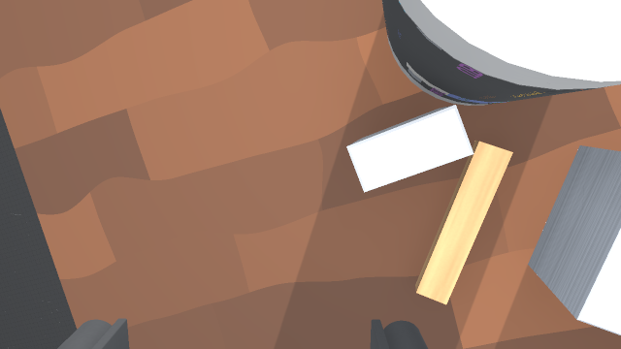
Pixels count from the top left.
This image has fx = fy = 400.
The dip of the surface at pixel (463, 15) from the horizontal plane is 55 degrees.
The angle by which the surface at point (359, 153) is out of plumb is 90 degrees.
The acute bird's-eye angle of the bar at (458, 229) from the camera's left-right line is 72 degrees.
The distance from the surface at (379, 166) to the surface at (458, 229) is 6.0 centimeters.
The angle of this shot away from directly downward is 15 degrees.
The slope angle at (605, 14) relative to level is 55 degrees.
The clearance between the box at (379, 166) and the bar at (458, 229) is 0.8 centimeters.
